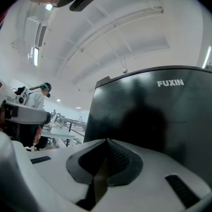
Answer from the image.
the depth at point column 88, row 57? about 2.36 m
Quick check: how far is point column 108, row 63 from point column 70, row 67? about 2.13 m
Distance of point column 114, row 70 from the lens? about 3.08 m
